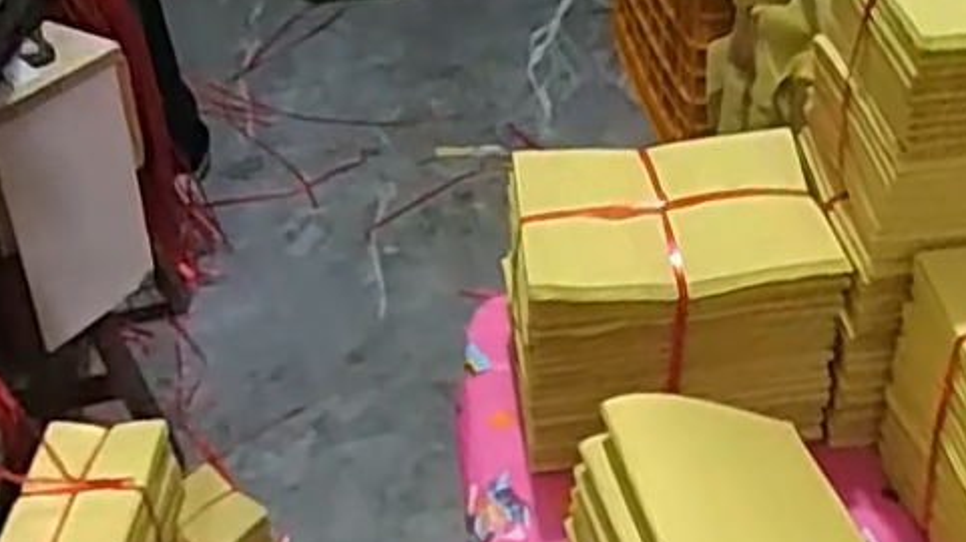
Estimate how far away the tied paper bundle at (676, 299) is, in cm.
63.5
